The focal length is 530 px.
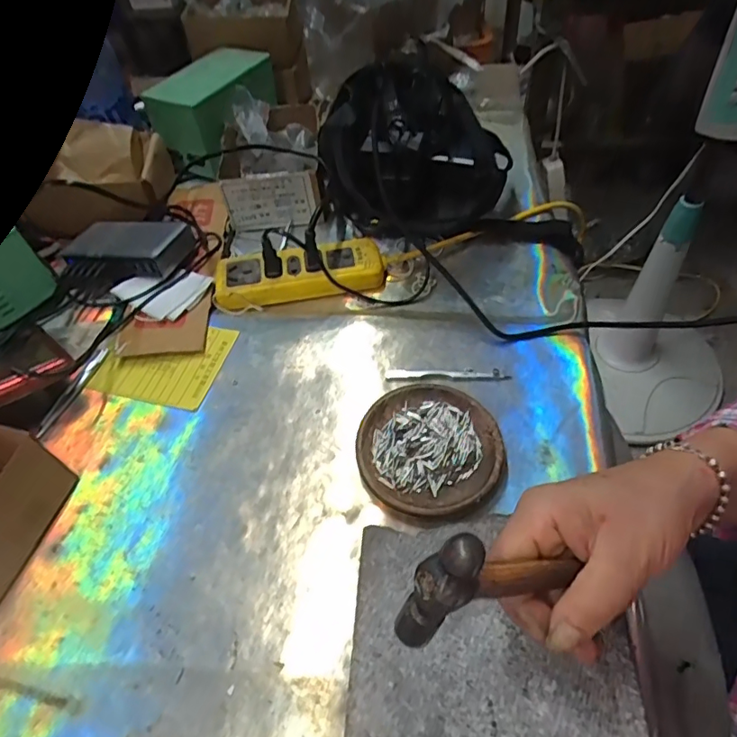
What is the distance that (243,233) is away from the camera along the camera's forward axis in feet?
2.100

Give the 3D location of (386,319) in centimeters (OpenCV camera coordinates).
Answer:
(1.7, -4.8, 52.2)

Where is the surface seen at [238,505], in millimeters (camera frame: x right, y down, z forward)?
(-102, 108, 418)

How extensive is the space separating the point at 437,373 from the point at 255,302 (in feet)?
0.678

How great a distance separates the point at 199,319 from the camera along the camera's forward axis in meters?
0.531

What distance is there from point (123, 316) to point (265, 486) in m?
0.243

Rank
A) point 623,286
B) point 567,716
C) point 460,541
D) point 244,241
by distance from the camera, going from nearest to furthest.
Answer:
point 460,541, point 567,716, point 244,241, point 623,286

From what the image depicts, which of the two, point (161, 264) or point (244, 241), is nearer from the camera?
point (161, 264)

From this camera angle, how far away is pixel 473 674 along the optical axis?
28.9 centimetres

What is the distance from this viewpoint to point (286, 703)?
33.5 centimetres

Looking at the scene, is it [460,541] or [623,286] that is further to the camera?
[623,286]

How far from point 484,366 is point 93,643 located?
1.205ft

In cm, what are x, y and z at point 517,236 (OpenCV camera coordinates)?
(16.7, -14.8, 59.5)

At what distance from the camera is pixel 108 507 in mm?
429

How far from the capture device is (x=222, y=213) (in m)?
0.638

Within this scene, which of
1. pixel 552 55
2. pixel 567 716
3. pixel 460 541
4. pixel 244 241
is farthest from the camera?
pixel 552 55

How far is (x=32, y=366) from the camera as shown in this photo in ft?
1.468

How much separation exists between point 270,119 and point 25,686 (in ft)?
2.117

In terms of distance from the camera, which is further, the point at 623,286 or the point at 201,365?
the point at 623,286

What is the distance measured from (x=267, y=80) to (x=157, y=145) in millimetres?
179

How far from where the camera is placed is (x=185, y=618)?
1.218ft

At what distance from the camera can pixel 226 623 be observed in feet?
1.208

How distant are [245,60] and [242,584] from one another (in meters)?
0.622
